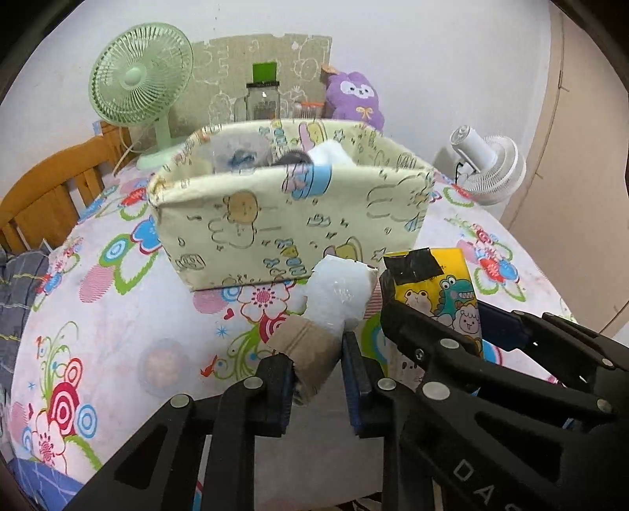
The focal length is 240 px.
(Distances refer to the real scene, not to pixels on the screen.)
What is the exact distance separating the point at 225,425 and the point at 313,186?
4.95 inches

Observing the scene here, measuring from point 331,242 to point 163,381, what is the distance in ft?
0.516

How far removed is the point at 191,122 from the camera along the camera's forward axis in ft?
1.601

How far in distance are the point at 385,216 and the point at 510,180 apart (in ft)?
2.266

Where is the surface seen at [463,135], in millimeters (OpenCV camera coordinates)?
(452, -430, 554)

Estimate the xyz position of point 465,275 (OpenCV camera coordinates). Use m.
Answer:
(0.081, 0.000, 0.114)

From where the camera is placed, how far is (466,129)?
21.29 inches

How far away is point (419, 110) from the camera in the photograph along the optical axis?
606mm

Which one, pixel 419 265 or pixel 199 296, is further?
pixel 199 296

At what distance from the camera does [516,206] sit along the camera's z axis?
905mm

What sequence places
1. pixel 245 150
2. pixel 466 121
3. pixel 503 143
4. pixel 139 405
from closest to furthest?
1. pixel 139 405
2. pixel 245 150
3. pixel 503 143
4. pixel 466 121

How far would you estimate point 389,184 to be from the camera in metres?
0.144

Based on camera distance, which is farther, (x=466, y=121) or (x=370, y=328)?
(x=466, y=121)

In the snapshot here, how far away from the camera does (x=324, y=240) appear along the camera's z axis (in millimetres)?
169

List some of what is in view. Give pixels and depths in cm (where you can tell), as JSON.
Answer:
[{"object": "small plastic-wrapped roll", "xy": [315, 326], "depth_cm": 11.2}, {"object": "fabric storage bin", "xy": [283, 220], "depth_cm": 14.8}, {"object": "flowered tablecloth", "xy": [130, 354], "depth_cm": 14.0}, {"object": "wooden chair", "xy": [51, 189]}, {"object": "green fan", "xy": [138, 83]}]

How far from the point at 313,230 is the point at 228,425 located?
5.12 inches

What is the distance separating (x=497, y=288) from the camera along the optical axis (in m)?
0.209

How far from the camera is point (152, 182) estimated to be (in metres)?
0.116
